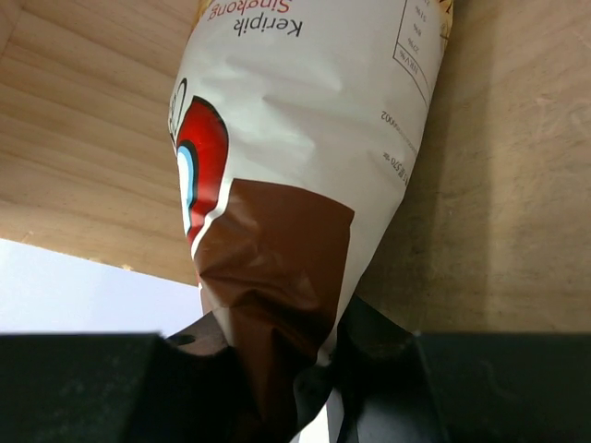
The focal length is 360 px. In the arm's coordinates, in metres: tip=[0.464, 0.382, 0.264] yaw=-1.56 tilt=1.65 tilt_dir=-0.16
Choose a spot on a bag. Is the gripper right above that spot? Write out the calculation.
Bag: pixel (300, 101)
Where the gripper would land: (368, 295)
Gap right in the picture ~ 0.069 m (measured parallel to the ground, though from here the point appears left of the landing spot)
Gap up in the picture ~ -0.013 m (measured parallel to the ground, though from here the point appears above the landing spot)
Picture right, in the arm's axes = (cos(yaw), sin(yaw)) = (cos(-1.56), sin(-1.56)) = (0.011, -1.000)
Picture up, in the arm's axes = (-sin(yaw), cos(yaw)) = (1.000, 0.011)
Move = gap right * picture right + gap up * picture up = 0.069 * (0.011, -1.000) + (-0.013) * (1.000, 0.011) = (-0.012, -0.069) m
Target = tip + move = (0.464, 0.382) + (-0.012, -0.069) = (0.452, 0.313) m
Length of the move = sqrt((-0.012)**2 + (-0.069)**2) = 0.070 m
Lined up (within 0.02 m)? 0.070 >= 0.02, so no
